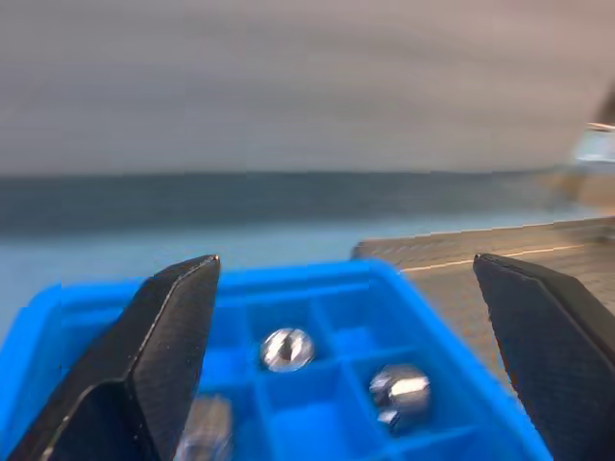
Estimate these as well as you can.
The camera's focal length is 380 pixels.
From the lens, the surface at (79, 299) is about 0.213 meters away.
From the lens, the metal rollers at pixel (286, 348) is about 0.243 meters away.
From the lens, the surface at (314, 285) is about 0.262 meters away.
